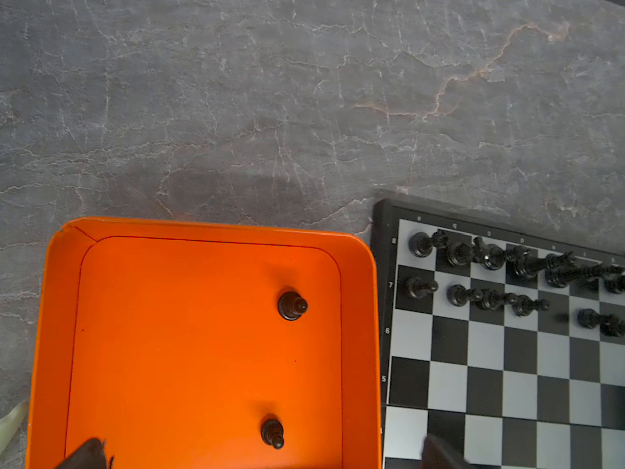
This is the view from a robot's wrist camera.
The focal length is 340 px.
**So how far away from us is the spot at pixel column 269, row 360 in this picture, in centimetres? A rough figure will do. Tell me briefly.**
In camera coordinates, the spot at pixel column 269, row 360 has a depth of 23 cm.

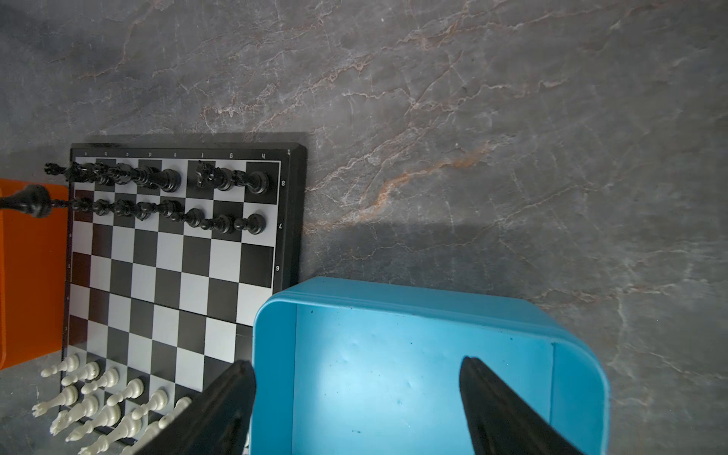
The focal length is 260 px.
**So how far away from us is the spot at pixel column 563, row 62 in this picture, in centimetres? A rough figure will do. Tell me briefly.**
In camera coordinates, the spot at pixel column 563, row 62 has a depth of 16 cm.

